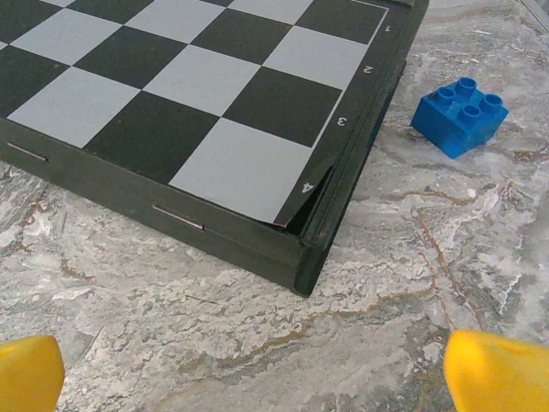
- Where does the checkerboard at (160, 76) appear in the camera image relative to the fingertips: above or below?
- above
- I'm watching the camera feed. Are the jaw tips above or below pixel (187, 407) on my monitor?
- above
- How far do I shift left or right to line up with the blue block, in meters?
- 0.106 meters to the right
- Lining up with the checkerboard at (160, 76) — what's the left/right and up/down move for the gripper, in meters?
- 0.041 meters to the left and 0.049 meters up
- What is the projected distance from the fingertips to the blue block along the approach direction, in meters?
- 0.129 meters
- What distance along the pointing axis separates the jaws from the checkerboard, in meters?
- 0.115 meters
